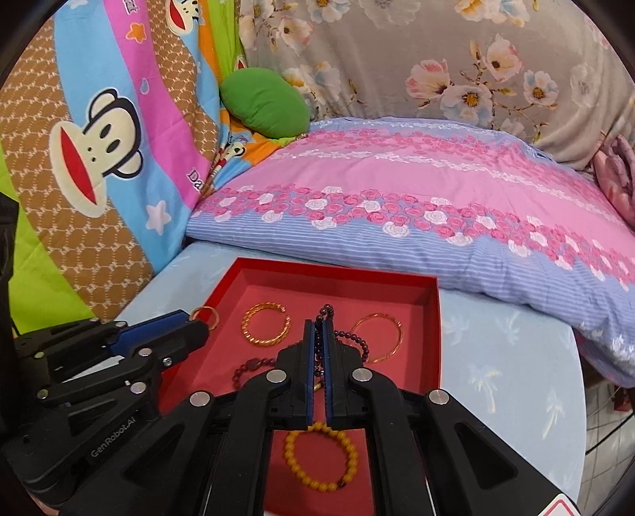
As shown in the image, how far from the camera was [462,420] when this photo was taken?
53mm

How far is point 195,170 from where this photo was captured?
1.494ft

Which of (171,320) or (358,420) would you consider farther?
(171,320)

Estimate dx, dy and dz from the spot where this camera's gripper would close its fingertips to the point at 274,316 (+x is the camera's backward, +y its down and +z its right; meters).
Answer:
(-0.157, 0.022, -0.053)

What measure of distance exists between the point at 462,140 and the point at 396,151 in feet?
1.026

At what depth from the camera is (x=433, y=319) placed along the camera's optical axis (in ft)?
0.697

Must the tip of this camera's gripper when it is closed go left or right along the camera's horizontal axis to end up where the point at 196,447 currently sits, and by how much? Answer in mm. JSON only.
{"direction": "left", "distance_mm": 34}

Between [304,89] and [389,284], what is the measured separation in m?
0.912

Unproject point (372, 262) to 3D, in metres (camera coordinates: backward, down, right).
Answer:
(-0.302, -0.006, 0.067)

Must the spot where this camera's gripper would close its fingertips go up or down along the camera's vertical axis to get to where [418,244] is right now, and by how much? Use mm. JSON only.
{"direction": "up", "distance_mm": 65}

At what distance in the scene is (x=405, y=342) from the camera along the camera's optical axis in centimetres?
23.7

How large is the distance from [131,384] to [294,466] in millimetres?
156

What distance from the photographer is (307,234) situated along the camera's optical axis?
1.127 feet

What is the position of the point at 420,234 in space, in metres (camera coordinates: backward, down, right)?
(-0.313, -0.044, 0.139)

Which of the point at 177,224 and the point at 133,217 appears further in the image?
the point at 177,224

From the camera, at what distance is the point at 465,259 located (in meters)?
0.259

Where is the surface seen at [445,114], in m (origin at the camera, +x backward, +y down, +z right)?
(-0.738, -0.599, 0.497)

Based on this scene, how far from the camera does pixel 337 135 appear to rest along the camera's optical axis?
2.426 feet

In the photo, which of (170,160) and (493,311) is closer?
(493,311)

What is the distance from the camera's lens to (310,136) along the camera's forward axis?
30.15 inches

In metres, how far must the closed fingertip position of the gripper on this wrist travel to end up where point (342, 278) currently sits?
0.147

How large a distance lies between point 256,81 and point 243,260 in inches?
27.11

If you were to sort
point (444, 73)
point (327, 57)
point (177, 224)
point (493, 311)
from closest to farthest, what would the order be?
point (493, 311) < point (177, 224) < point (444, 73) < point (327, 57)

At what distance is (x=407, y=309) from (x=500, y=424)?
0.557 ft

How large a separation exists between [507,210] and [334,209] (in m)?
0.320

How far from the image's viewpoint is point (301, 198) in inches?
16.88

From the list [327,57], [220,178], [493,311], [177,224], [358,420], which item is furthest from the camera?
[327,57]
